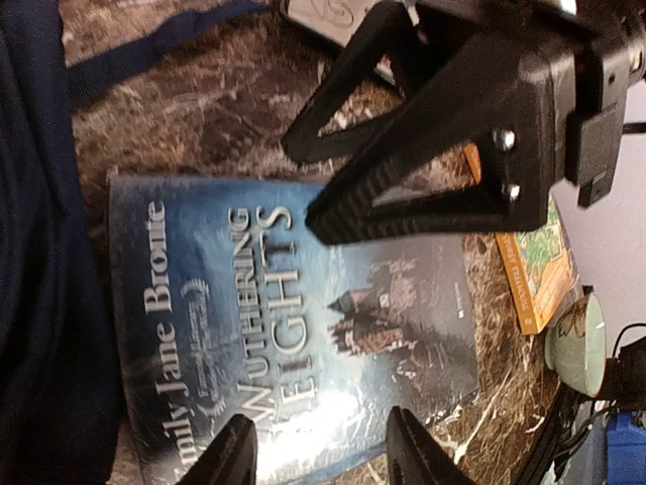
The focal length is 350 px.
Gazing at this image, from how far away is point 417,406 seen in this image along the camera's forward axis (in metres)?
0.179

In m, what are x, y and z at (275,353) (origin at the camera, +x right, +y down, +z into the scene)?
(-0.017, 0.047, 0.143)

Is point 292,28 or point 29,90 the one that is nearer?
point 29,90

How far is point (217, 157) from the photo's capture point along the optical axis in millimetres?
173

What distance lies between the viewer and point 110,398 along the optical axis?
0.103 m

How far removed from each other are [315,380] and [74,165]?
0.453ft

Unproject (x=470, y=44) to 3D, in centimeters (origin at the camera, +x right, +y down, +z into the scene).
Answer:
(3.9, -5.0, 7.1)

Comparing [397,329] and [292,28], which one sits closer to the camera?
[397,329]

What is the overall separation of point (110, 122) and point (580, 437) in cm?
63.2

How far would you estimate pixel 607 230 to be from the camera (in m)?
0.455

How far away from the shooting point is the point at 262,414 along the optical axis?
0.133m

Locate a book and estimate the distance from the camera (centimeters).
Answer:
(293, 333), 14.9 centimeters

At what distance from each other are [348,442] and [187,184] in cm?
14.2

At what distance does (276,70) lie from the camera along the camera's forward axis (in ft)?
0.677

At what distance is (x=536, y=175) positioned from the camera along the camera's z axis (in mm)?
81

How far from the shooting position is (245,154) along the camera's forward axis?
0.182m

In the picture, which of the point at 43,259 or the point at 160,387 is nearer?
the point at 43,259
